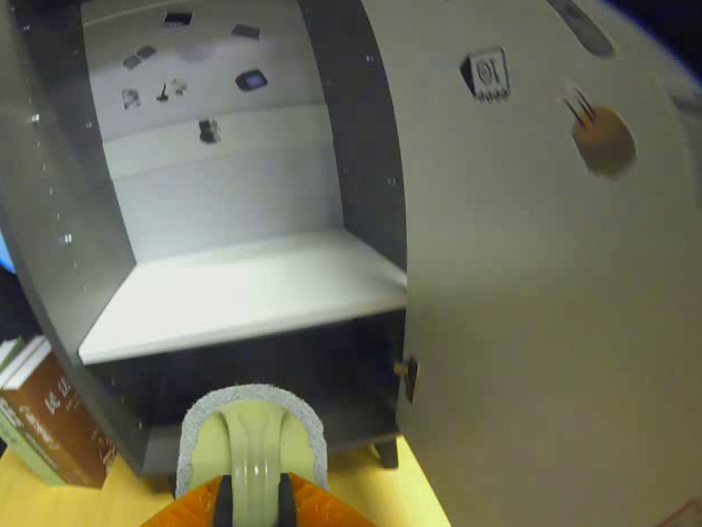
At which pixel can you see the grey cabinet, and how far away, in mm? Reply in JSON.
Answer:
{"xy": [29, 200], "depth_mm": 225}

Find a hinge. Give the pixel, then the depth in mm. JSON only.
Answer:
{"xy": [407, 377], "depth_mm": 342}

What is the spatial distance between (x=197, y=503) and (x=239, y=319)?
8.75 inches

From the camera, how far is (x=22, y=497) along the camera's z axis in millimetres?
272

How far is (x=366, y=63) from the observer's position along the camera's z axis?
35.9 centimetres

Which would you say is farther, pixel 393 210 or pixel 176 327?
pixel 393 210

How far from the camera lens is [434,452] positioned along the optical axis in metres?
0.284

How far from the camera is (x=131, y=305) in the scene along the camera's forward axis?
34.8 cm

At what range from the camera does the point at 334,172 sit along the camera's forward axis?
0.585 meters

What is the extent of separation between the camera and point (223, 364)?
1.594 ft

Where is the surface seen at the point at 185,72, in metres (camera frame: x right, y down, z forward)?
(-0.221, -0.354, 0.464)

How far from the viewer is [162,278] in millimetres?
435

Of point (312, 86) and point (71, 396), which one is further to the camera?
point (312, 86)

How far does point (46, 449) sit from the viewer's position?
0.292m

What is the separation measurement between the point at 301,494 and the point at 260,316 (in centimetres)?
21.6

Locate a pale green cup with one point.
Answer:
(252, 435)

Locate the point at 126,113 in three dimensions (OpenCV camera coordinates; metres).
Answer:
(-0.314, -0.283, 0.450)

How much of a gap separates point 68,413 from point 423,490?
47.9cm

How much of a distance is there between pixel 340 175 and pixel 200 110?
24.4 cm
